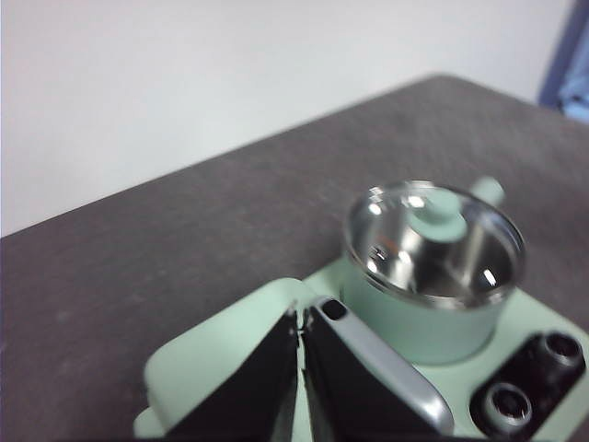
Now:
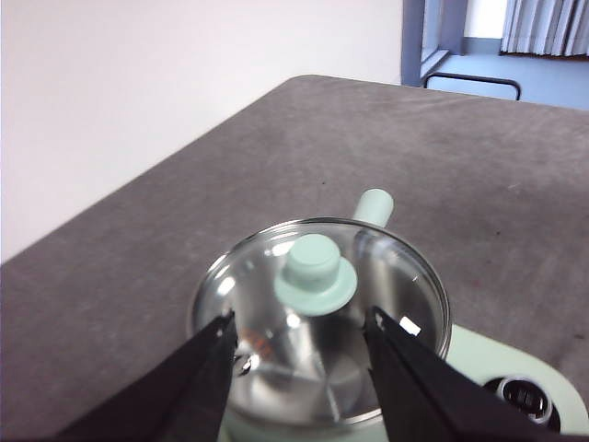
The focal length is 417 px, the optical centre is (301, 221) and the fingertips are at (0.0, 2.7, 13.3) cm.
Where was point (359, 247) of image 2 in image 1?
[469, 214]
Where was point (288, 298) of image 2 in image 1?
[416, 225]
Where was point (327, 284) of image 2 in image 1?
[446, 223]
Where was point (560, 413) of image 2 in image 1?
[587, 367]
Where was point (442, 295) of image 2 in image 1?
[524, 258]
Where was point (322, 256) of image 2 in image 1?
[448, 205]
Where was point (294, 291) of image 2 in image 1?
[421, 222]
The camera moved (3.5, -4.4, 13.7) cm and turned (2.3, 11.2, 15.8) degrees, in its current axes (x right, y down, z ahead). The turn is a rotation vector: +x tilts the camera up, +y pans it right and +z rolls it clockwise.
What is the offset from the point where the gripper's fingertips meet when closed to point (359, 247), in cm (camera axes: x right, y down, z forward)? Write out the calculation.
In image 1: (469, 214)
Lens distortion: small
With the camera's turn undone = (469, 214) rotated by (-2.3, -11.2, -15.8) degrees = (375, 198)
Shift in y = 198 − 247 = -49 px
Pixels from centre = 198 − 221 = -23 px
Depth = (focal length × move down − pixels from centre × move ahead) / shift = (417 × (-4.4) − (-23) × 13.7) / (-49) = (-1834.8 − (-315.1)) / (-49) = -1519.7 / (-49) = 31.0 cm
Right of the camera = (x − centre x) × depth / focal length = (359 − 301) × 31.0 / 417 = 4.3 cm
Down from the camera = (y − centre y) × depth / focal length = (247 − 221) × 31.0 / 417 = 1.9 cm
From the fingertips = (right, down, depth) − fingertips = (4.3, 1.9, 31.0) − (0.0, 2.7, 13.3) = (4.3, -0.8, 17.7) cm
Is that point where the fingertips would close? no
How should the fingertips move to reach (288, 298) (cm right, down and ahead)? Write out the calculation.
In image 1: (416, 225)
Lens distortion: small
With the camera's turn undone = (416, 225) rotated by (-2.3, -11.2, -15.8) degrees = (332, 222)
Shift in y = 222 − 298 = -76 px
Pixels from centre = 222 − 221 = 1 px
Depth = (focal length × move down − pixels from centre × move ahead) / shift = (417 × (-4.4) − 1 × 13.7) / (-76) = (-1834.8 − 13.7) / (-76) = -1848.5 / (-76) = 24.3 cm
Right of the camera = (x − centre x) × depth / focal length = (288 − 301) × 24.3 / 417 = -0.8 cm
Down from the camera = (y − centre y) × depth / focal length = (298 − 221) × 24.3 / 417 = 4.5 cm
From the fingertips = (right, down, depth) − fingertips = (-0.8, 4.5, 24.3) − (0.0, 2.7, 13.3) = (-0.8, 1.8, 11.0) cm
Is that point where the fingertips would close? no
